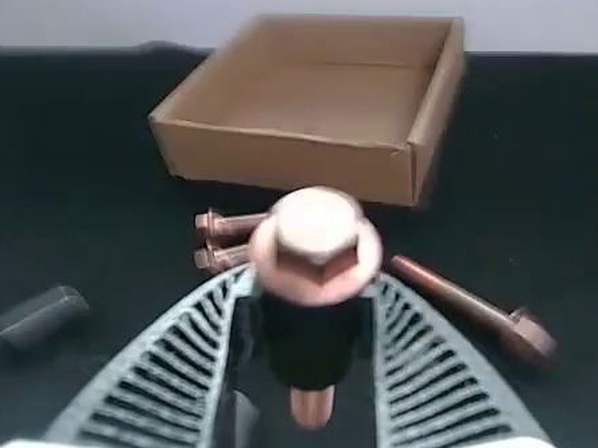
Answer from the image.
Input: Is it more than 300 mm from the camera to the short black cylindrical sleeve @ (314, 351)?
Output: No
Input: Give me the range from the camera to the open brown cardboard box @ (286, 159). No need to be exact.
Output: About 363 mm from the camera.
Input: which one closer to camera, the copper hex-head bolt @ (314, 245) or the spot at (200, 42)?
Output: The nearer one is the copper hex-head bolt @ (314, 245).
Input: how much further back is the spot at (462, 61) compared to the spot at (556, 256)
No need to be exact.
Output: Looks like 177 mm.
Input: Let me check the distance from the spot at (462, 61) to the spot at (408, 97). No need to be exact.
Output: About 62 mm apart.
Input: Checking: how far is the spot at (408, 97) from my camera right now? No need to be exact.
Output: Maybe 456 mm.
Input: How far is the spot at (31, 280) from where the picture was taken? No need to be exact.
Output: Maybe 352 mm.
